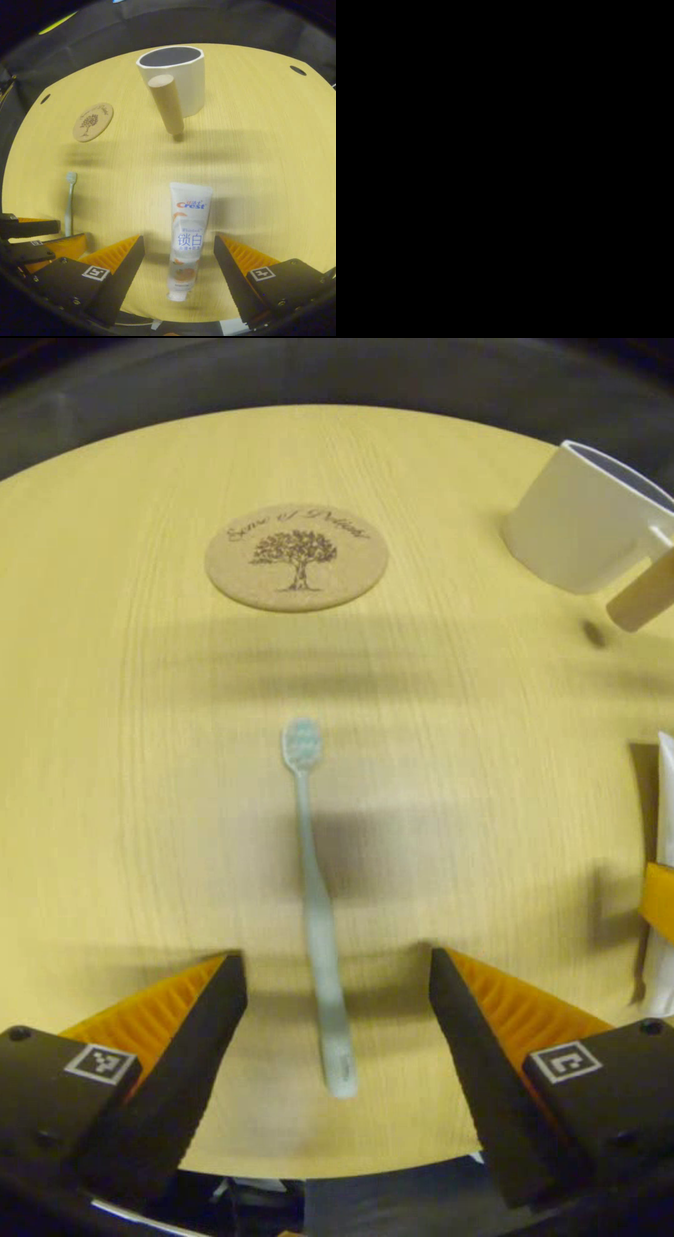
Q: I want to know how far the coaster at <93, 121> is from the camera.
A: 9.2 inches
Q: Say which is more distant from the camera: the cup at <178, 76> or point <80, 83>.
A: point <80, 83>
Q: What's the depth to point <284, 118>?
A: 6.6 inches
